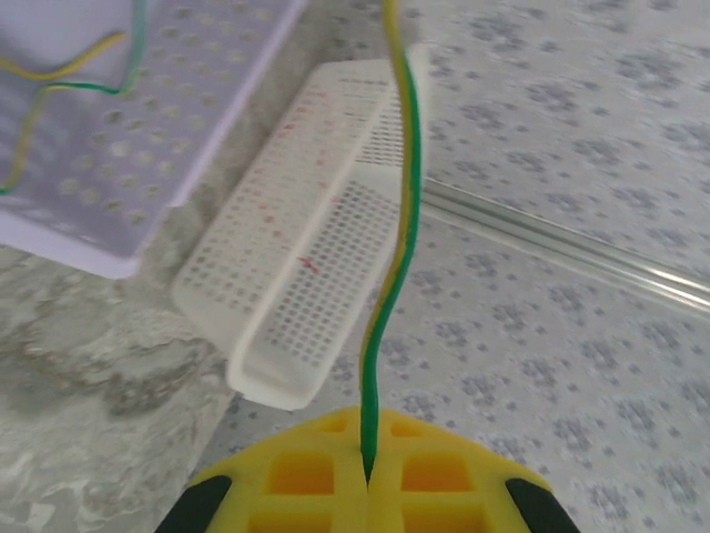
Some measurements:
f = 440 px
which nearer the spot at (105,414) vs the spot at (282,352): spot at (105,414)
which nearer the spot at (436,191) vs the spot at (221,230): spot at (221,230)
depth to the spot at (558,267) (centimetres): 64.9
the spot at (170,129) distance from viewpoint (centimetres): 22.8
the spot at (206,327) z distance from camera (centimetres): 33.3
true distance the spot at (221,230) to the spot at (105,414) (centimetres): 18.1
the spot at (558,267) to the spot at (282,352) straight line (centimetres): 42.2
